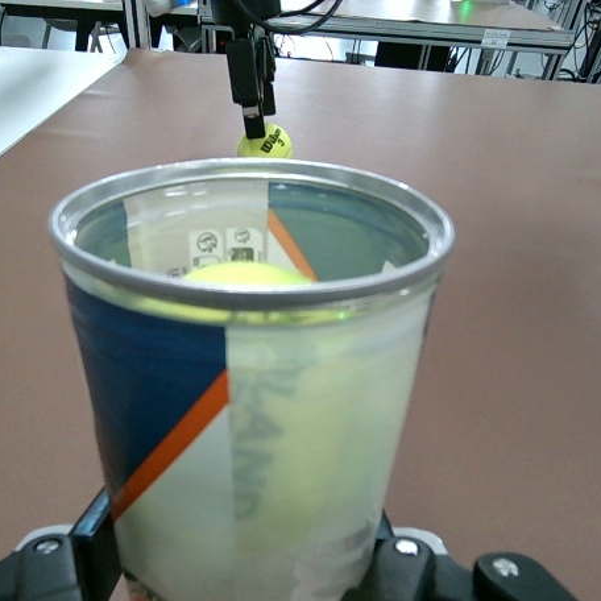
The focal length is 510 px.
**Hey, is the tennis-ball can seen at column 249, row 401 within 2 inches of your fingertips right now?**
no

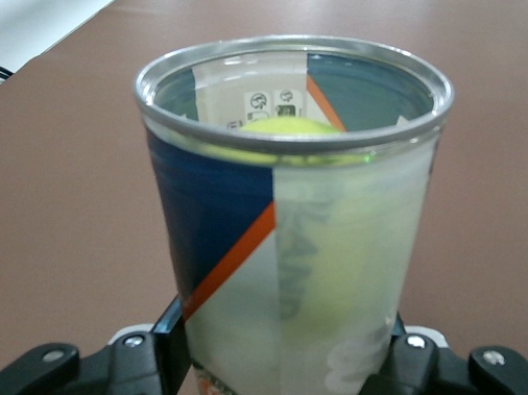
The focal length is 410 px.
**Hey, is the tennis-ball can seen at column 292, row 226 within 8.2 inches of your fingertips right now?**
yes

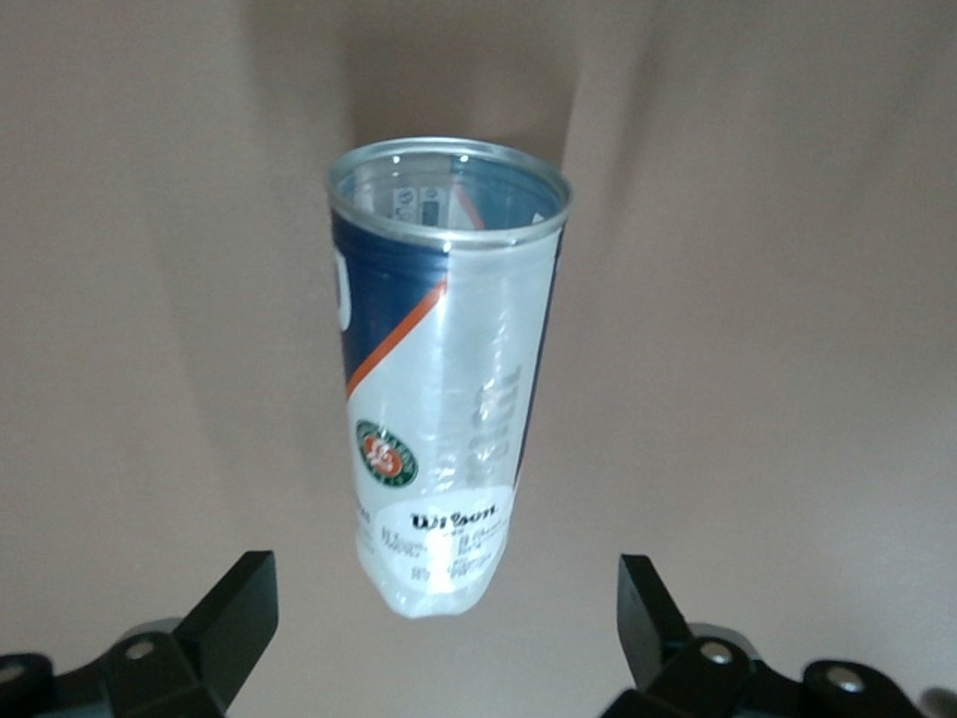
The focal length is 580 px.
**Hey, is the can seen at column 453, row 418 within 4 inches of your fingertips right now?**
yes

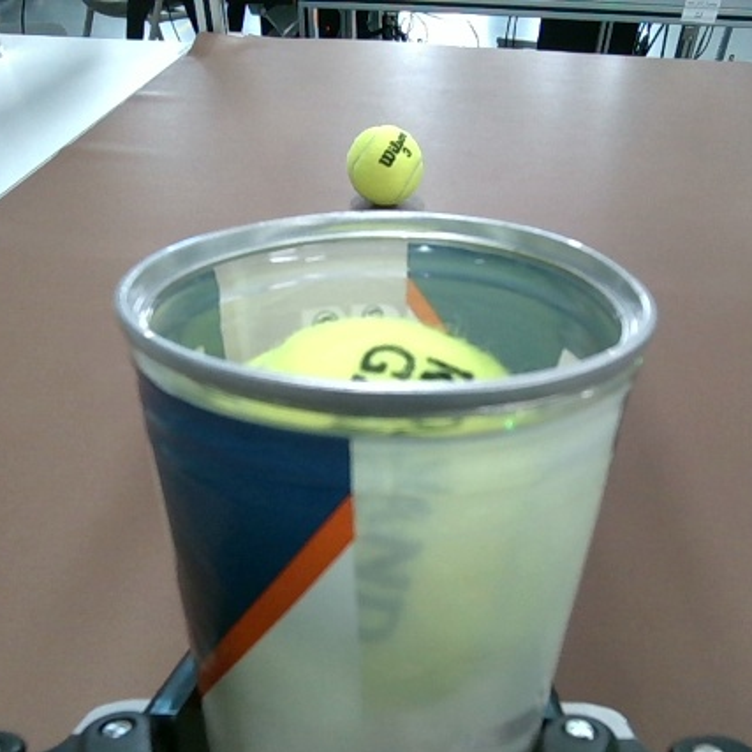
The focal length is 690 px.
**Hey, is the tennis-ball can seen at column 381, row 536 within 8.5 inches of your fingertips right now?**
yes

